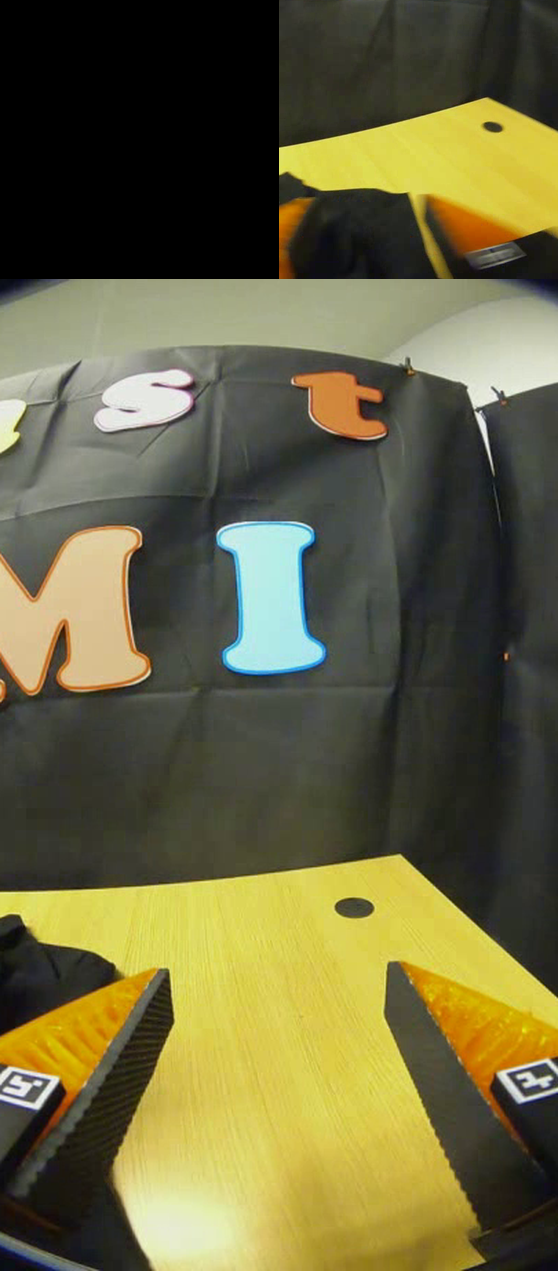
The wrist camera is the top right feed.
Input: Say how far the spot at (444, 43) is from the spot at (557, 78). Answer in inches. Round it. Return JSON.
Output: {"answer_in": 15}
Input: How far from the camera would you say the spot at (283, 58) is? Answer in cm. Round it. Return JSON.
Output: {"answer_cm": 36}
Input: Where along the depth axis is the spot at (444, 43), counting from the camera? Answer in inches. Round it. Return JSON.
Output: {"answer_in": 20}
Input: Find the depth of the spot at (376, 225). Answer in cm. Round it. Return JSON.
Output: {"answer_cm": 31}
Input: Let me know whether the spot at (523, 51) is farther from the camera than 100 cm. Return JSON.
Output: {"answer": false}
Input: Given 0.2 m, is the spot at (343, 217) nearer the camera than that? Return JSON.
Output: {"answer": false}
